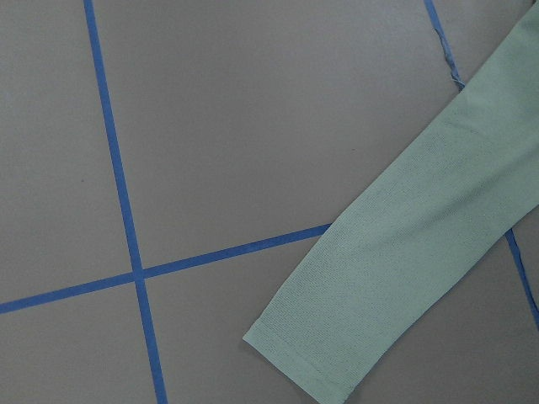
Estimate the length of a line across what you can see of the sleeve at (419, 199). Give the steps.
Physical size ≈ 13.9 cm
Edges: (386, 168), (481, 256)
Size in the image = √((481 − 386)² + (256 − 168)²) = 129 px
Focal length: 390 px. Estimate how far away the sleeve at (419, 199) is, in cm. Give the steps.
Distance = focal length × physical size ÷ size in the image = 390 × 13.9 ÷ 129 = 42.0 cm
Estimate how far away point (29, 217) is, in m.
0.416
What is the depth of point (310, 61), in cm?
45.8
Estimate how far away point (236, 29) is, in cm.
46.2
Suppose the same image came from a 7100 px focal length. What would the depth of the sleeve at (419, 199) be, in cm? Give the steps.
Distance = focal length × physical size ÷ size in the image = 7100 × 13.9 ÷ 129 = 765.0 cm
